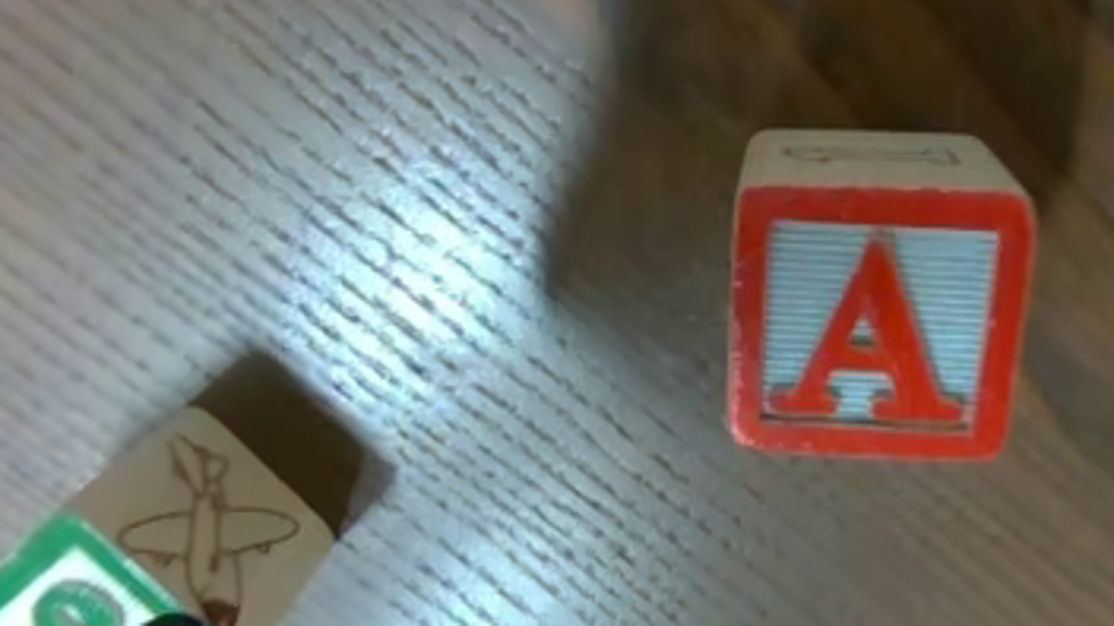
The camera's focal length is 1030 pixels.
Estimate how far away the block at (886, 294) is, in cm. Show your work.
Real span ≈ 3.0 cm
Edges: (734, 288), (1028, 301)
Span in pixels = √((1028 - 734)² + (301 - 288)²) = 294 px
Distance from the camera = focal length · real span / span in pixels = 1030 · 3.0 / 294 = 10.5 cm
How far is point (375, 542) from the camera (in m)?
0.16
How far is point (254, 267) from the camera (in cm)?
14.3
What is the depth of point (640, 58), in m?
0.13
